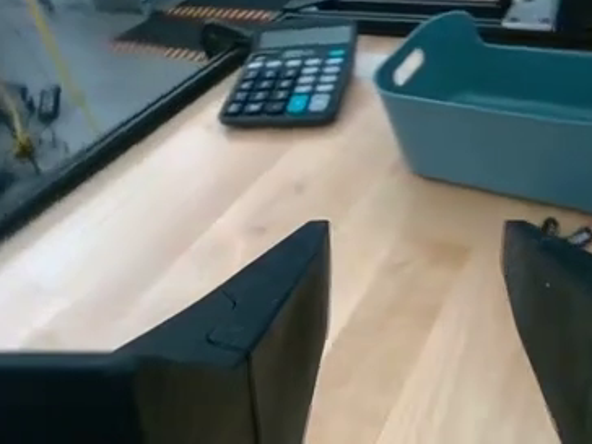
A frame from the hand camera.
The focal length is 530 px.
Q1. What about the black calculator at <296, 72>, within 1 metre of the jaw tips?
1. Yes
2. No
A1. 1. Yes

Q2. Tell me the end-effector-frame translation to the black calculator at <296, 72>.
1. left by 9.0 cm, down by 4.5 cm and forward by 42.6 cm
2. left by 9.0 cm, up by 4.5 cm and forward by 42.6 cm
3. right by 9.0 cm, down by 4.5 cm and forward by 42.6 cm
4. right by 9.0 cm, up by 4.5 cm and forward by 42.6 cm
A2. 1. left by 9.0 cm, down by 4.5 cm and forward by 42.6 cm

